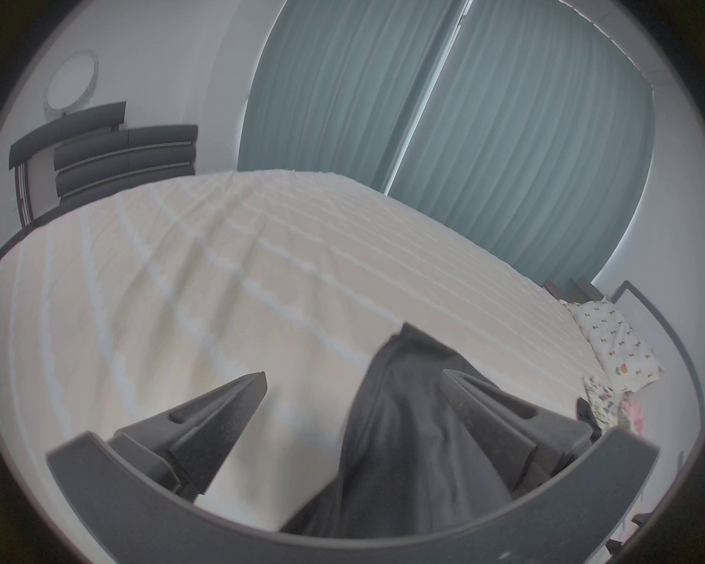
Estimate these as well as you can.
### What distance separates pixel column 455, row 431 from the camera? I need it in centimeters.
Roughly 12.3 centimetres from the viewpoint.

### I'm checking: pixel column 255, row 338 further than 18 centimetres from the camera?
No.

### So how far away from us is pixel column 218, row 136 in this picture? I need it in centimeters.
Close to 124.5 centimetres.

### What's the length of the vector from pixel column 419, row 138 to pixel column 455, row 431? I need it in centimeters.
My estimate is 142.0 centimetres.

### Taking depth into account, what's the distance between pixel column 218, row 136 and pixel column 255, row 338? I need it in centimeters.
My estimate is 209.7 centimetres.

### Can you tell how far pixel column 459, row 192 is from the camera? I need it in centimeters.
Roughly 107.4 centimetres from the viewpoint.

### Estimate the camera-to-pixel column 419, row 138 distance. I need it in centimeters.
Close to 101.3 centimetres.

